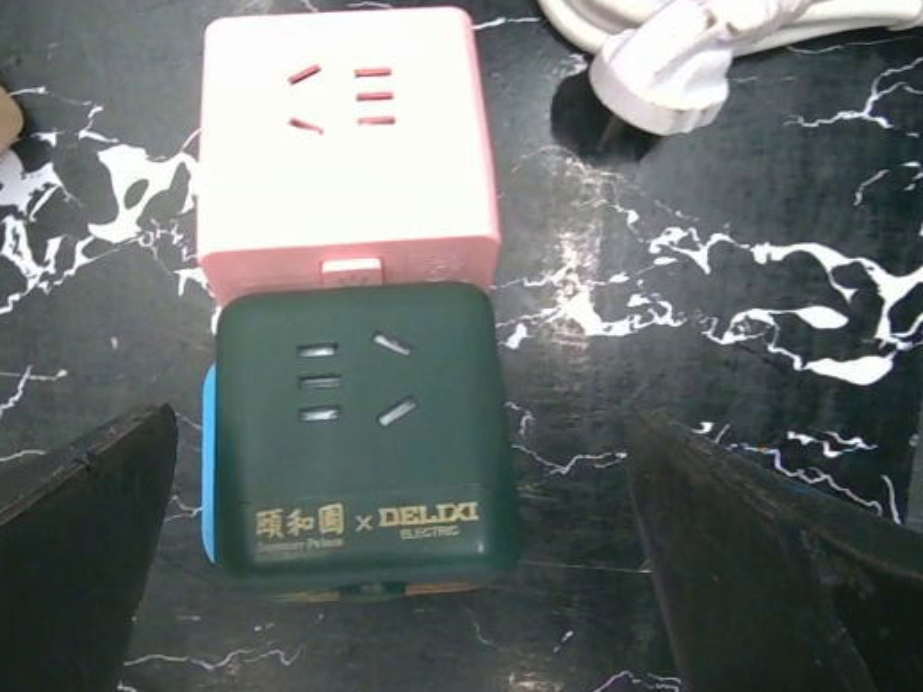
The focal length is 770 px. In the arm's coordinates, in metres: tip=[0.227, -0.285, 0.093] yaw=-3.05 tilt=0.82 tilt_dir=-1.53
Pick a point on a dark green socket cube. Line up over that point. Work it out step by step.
Dark green socket cube: pixel (364, 473)
Going straight down, the gripper lands at: (397, 425)
Gap right in the picture ≈ -0.007 m
Gap up in the picture ≈ -0.006 m
Picture right, in the arm's axes = (cos(yaw), sin(yaw)) = (cos(-3.05), sin(-3.05)) = (-0.996, -0.091)
Picture up, in the arm's axes = (-sin(yaw), cos(yaw)) = (0.091, -0.996)
Move = gap right · picture right + gap up · picture up = -0.007 · (-0.996, -0.091) + (-0.006) · (0.091, -0.996) = (0.006, 0.007) m
New position = tip + move = (0.227, -0.285) + (0.006, 0.007) = (0.233, -0.278) m
Distance to move = √(0.006² + 0.007²) = 0.009 m
Lined up before the move (within 0.02 m)? 0.009 < 0.02, so yes
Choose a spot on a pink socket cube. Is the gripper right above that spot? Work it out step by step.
Pink socket cube: pixel (348, 184)
Going straight down, the gripper lands at: (397, 425)
Gap right in the picture ≈ -0.010 m
Gap up in the picture ≈ 0.047 m
Picture right, in the arm's axes = (cos(yaw), sin(yaw)) = (cos(-3.05), sin(-3.05)) = (-0.996, -0.091)
Picture up, in the arm's axes = (-sin(yaw), cos(yaw)) = (0.091, -0.996)
Move = gap right · picture right + gap up · picture up = -0.010 · (-0.996, -0.091) + 0.047 · (0.091, -0.996) = (0.014, -0.046) m
New position = tip + move = (0.227, -0.285) + (0.014, -0.046) = (0.241, -0.331) m
Distance to move = √(0.014² + (-0.046)²) = 0.048 m
Lined up (within 0.02 m)? 0.048 ≥ 0.02, so no
